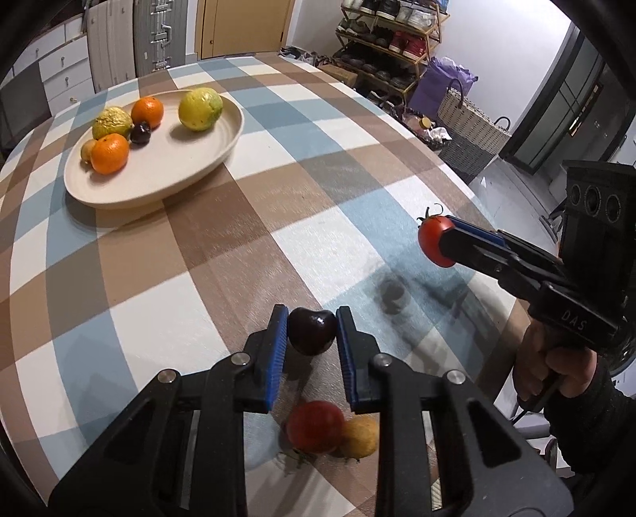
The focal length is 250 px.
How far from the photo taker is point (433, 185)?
270 millimetres

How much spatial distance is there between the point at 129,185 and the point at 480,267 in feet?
0.904

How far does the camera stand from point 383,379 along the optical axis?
0.073 meters

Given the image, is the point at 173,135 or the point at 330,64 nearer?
the point at 173,135

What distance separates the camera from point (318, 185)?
0.718 feet

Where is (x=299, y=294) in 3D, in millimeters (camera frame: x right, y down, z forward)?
(-8, 30, 159)

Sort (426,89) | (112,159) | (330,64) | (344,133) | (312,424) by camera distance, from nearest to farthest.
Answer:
(312,424), (112,159), (344,133), (426,89), (330,64)

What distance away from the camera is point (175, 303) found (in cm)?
13.6

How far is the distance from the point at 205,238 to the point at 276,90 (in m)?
0.290

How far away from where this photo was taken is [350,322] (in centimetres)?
11.0

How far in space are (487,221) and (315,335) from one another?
290mm

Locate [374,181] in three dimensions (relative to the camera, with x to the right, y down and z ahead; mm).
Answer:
(64, -69, 241)

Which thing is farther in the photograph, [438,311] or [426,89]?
[426,89]

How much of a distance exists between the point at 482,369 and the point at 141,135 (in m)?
0.392

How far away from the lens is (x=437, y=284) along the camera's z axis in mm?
189

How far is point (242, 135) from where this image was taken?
0.239 meters

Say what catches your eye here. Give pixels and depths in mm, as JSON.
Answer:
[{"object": "desk", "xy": [167, 278], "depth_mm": 143}, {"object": "glossy dark cherry", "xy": [311, 331], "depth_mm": 114}]

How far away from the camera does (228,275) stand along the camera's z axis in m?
0.155
